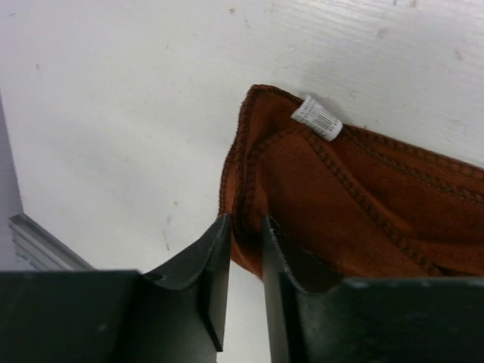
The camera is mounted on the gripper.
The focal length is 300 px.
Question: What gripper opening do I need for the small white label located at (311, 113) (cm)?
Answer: I'd say 1.2 cm.

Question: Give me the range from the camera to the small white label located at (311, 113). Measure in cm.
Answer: Around 15.2 cm.

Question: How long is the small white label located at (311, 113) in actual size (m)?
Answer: It's about 0.024 m long.

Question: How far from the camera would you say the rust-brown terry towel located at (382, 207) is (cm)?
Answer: Looks like 15.3 cm.

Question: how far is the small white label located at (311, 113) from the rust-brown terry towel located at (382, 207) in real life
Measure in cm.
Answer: Roughly 6.1 cm.

